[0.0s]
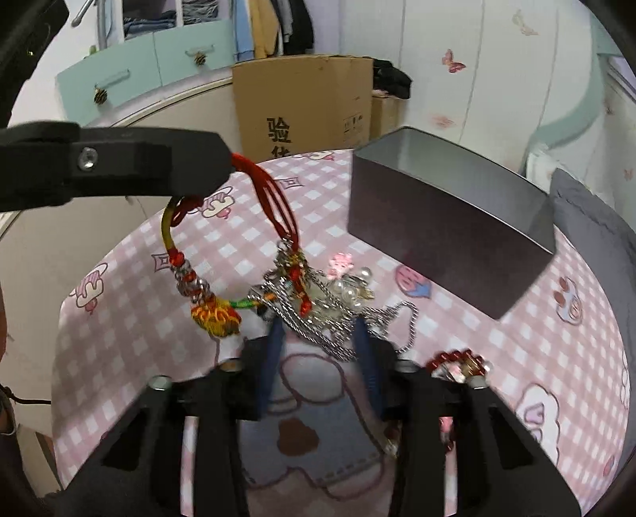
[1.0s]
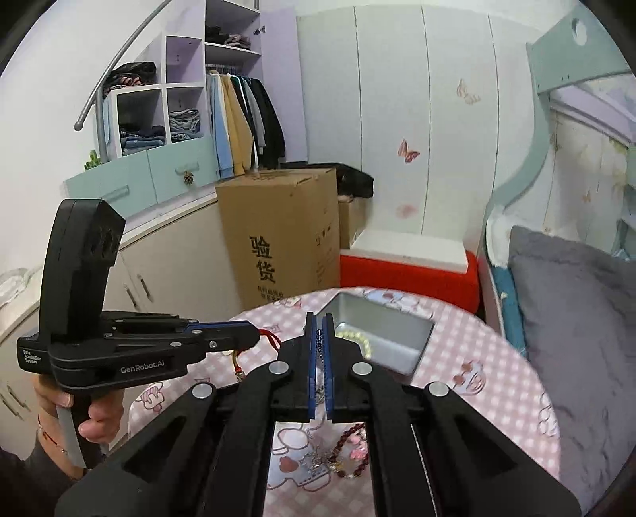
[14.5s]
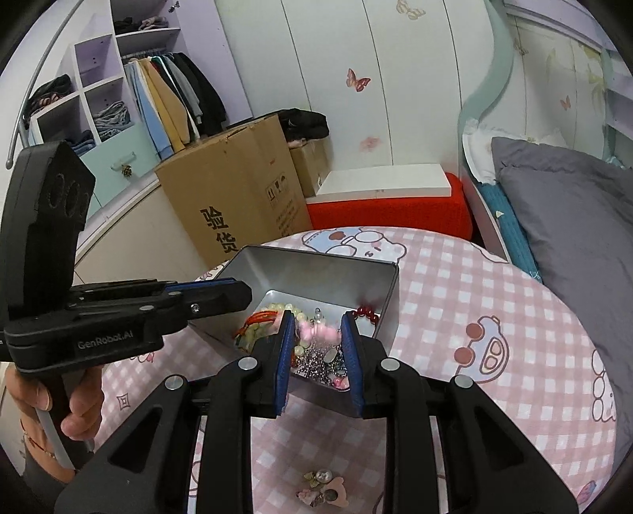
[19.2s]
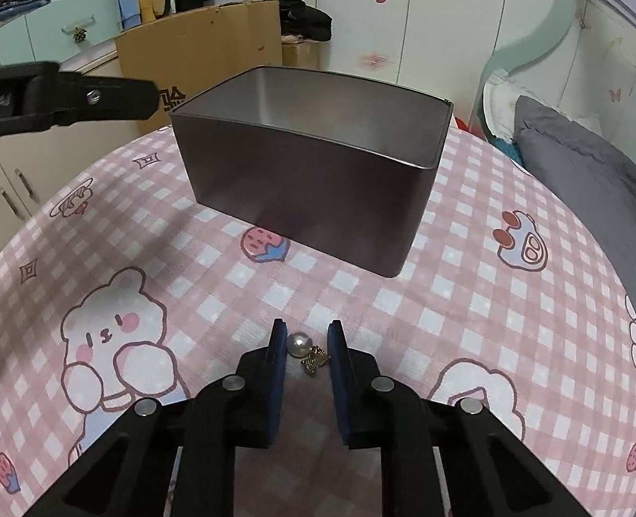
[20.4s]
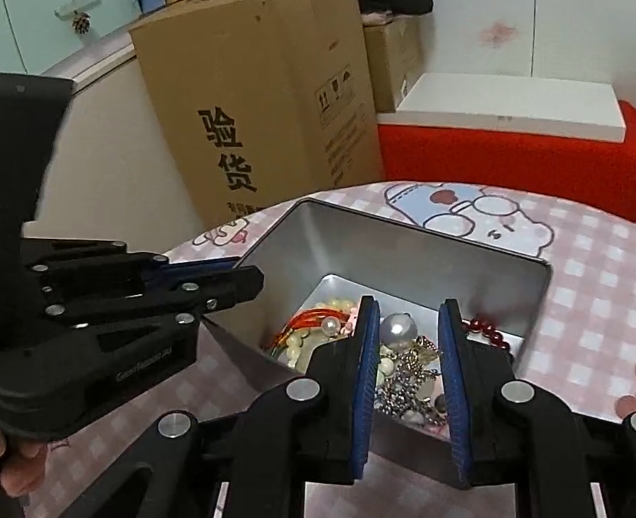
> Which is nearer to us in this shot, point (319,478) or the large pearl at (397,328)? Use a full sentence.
Comparing point (319,478) and the large pearl at (397,328), the smaller distance from the camera belongs to point (319,478).
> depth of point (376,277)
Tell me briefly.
The depth of point (376,277) is 25.3 centimetres.
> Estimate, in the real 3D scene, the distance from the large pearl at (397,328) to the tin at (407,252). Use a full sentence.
Measured in 3D, the distance from the large pearl at (397,328) to the tin at (407,252) is 4.6 centimetres.
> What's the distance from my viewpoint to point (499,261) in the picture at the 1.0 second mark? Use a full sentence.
From the lens, point (499,261) in the picture at the 1.0 second mark is about 94.2 centimetres away.
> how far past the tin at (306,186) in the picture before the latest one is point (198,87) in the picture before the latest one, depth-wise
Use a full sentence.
Point (198,87) in the picture before the latest one sits deeper in the scene than the tin at (306,186) in the picture before the latest one, by 52.1 centimetres.
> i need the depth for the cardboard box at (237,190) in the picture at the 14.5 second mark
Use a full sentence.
From the lens, the cardboard box at (237,190) in the picture at the 14.5 second mark is about 73.6 centimetres away.
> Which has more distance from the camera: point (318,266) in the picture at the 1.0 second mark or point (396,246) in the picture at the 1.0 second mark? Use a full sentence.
Between point (396,246) in the picture at the 1.0 second mark and point (318,266) in the picture at the 1.0 second mark, the more distant from the lens is point (396,246) in the picture at the 1.0 second mark.
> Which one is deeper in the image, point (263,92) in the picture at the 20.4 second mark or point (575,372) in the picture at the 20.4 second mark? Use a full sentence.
Seen from the camera, of point (575,372) in the picture at the 20.4 second mark and point (263,92) in the picture at the 20.4 second mark the further one is point (263,92) in the picture at the 20.4 second mark.
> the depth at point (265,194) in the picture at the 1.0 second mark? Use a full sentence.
The depth of point (265,194) in the picture at the 1.0 second mark is 86.0 centimetres.
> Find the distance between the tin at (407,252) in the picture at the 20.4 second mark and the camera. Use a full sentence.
In camera coordinates, the tin at (407,252) in the picture at the 20.4 second mark has a depth of 21.8 centimetres.
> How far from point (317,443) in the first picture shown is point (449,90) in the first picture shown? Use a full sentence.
Point (449,90) in the first picture shown and point (317,443) in the first picture shown sit about 138.5 centimetres from each other.
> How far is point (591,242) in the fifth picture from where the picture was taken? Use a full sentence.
The estimated depth of point (591,242) in the fifth picture from the camera is 23.9 centimetres.
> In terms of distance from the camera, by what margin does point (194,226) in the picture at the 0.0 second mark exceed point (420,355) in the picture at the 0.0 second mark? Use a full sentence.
The depth gap between point (420,355) in the picture at the 0.0 second mark and the farther point (194,226) in the picture at the 0.0 second mark is 7.8 centimetres.
